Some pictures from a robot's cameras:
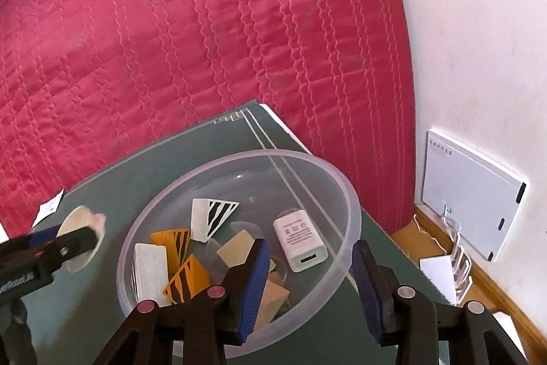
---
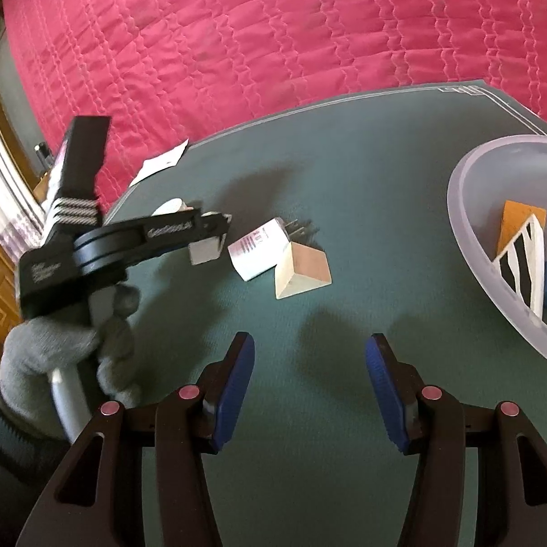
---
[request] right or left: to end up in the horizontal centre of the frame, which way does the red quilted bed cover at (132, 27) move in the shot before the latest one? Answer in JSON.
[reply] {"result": "right"}
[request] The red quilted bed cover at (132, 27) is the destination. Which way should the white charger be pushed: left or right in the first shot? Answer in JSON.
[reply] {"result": "left"}
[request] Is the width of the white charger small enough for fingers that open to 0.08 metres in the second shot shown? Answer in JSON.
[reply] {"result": true}
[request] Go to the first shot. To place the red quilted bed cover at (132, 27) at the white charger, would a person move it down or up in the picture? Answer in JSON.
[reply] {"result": "down"}
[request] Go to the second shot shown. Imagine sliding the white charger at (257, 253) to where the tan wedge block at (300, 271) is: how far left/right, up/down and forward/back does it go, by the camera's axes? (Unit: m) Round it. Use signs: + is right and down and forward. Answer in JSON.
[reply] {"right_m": 0.03, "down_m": 0.01, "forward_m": -0.02}
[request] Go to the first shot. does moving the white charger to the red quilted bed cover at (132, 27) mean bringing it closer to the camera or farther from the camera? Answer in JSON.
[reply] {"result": "farther"}
